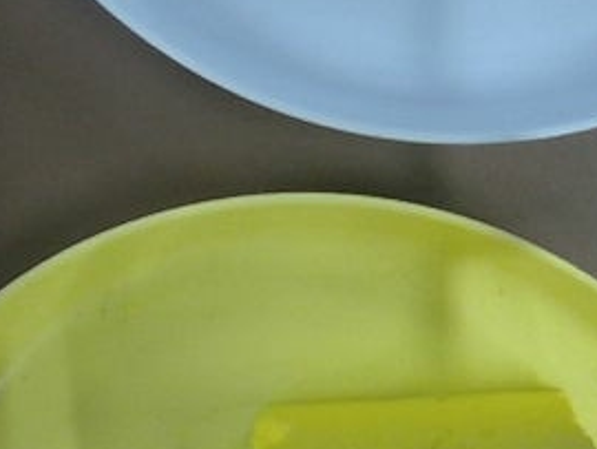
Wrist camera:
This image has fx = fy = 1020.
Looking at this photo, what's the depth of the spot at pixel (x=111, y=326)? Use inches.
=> 8.1 inches
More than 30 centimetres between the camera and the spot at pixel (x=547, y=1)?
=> no
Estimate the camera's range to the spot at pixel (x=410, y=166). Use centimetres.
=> 20.3 centimetres
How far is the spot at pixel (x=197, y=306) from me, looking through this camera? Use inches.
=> 8.0 inches
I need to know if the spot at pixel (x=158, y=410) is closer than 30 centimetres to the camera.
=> yes
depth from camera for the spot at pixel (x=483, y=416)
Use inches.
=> 7.6 inches
